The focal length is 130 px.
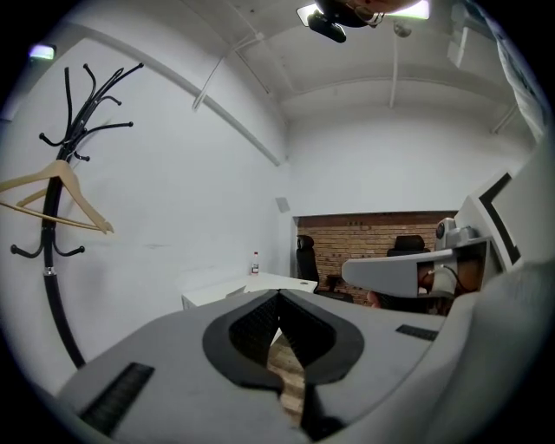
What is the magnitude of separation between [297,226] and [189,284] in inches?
61.66

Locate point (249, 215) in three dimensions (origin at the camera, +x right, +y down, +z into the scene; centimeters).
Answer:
(-29.3, -5.9, 127.8)

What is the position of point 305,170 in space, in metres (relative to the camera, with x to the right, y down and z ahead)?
(0.394, -0.747, 1.816)

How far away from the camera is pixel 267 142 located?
4.907 ft

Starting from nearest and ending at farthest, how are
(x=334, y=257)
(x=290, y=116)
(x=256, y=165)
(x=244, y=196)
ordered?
1. (x=244, y=196)
2. (x=256, y=165)
3. (x=334, y=257)
4. (x=290, y=116)

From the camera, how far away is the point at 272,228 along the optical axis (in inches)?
65.95

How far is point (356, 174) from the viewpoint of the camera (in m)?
1.49

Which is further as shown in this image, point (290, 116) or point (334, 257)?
point (290, 116)

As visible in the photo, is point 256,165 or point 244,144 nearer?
point 244,144

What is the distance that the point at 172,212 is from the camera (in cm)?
64.2

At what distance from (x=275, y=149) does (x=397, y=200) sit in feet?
5.60

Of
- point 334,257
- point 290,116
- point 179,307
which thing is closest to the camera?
point 179,307

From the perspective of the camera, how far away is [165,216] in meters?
0.60

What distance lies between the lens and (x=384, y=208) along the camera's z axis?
1.30 meters

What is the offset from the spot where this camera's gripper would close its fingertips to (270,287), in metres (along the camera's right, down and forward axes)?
(-0.066, 0.443, 0.805)

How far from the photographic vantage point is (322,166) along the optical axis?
1710mm

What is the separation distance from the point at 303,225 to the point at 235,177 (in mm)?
1200

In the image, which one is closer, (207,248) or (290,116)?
(207,248)

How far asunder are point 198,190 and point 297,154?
5.365ft

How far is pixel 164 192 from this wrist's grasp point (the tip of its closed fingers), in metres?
0.85

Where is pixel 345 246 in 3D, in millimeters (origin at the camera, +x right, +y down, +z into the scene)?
(884, 336, 1603)

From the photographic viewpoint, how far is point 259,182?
145.1 centimetres

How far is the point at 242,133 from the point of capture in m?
1.19

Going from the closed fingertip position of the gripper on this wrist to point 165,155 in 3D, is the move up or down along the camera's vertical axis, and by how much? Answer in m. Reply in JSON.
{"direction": "up", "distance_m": 0.446}

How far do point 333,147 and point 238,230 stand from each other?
171.3 centimetres

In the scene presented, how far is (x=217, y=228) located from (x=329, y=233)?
4.651 ft

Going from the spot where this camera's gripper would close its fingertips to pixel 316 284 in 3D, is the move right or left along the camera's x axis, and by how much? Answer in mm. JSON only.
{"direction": "right", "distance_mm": 301}
